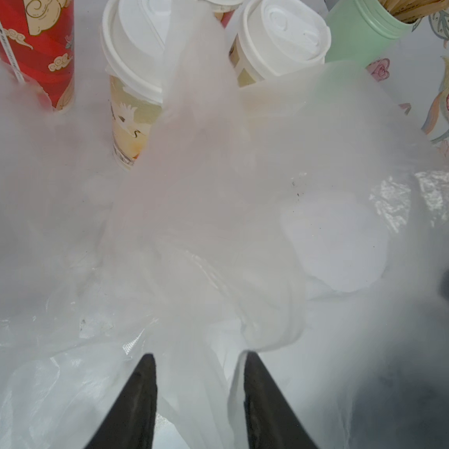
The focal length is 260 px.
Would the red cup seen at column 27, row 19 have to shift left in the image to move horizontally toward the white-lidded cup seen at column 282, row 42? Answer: No
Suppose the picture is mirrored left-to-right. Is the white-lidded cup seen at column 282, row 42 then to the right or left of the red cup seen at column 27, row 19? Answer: Left
